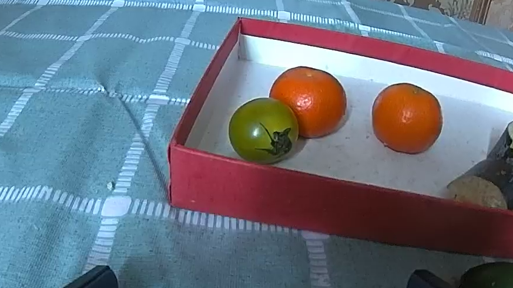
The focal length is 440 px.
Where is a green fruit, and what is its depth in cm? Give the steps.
Pixel: (263, 127)
Edges: (228, 130), (298, 130)
Size in pixels = 298 - 228 = 70 px
True size ~ 3.4 cm
Distance from the camera = focal length * true size / size in pixels = 440 * 3.4 / 70 = 21.4 cm
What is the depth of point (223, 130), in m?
0.252
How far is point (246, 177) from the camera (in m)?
0.179
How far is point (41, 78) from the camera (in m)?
0.283
